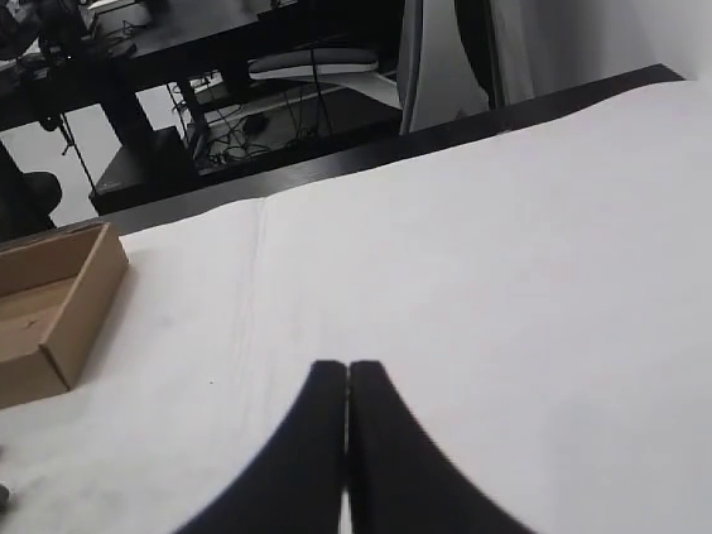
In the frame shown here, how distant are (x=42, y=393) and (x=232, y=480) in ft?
0.53

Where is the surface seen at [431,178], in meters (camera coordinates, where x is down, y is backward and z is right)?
(-0.071, -0.494, 0.060)

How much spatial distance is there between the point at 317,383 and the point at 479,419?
206 mm

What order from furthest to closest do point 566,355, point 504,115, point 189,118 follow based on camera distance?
point 189,118 → point 504,115 → point 566,355

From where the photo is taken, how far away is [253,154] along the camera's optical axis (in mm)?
2144

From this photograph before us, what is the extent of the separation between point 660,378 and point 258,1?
1301mm

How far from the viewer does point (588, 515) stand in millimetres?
247

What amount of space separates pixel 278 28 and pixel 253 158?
927 millimetres

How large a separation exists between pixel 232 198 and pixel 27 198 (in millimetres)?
1092

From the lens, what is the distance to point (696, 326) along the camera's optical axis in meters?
0.31

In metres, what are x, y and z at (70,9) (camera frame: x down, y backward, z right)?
(-0.518, -1.229, -0.576)

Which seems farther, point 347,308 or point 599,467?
point 347,308

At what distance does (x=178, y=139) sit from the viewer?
1.93 m

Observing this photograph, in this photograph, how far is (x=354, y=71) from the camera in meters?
1.15

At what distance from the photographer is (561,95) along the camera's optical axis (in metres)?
0.57

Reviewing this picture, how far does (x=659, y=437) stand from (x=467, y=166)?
279 millimetres

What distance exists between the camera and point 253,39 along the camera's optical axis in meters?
1.23

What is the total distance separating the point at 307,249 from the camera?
453 millimetres

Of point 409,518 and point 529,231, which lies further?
point 529,231

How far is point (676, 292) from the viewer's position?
330 mm

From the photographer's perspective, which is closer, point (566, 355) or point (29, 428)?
point (566, 355)

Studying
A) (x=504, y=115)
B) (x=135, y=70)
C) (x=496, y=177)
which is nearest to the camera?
(x=496, y=177)

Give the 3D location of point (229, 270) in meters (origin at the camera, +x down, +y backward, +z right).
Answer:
(0.003, -0.455, -0.093)
